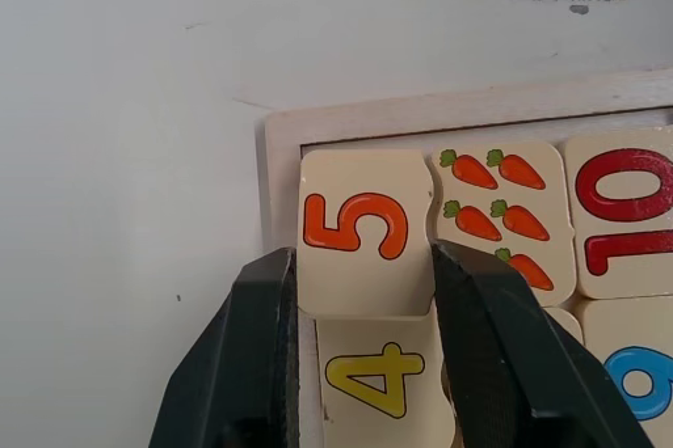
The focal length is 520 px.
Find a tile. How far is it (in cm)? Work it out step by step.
Position in the image: (644, 239)
Edges: (631, 131), (650, 295)
Size in the image = sqrt((650 - 631)**2 + (295 - 131)**2) = 165 px
Real size ~ 3.5 cm
Depth = focal length * real size / size in the image = 520 * 3.5 / 165 = 11.0 cm
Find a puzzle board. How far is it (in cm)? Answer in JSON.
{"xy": [471, 125], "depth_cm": 11.7}
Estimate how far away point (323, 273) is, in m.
0.103
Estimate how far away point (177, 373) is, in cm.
6.8
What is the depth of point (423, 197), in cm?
10.8
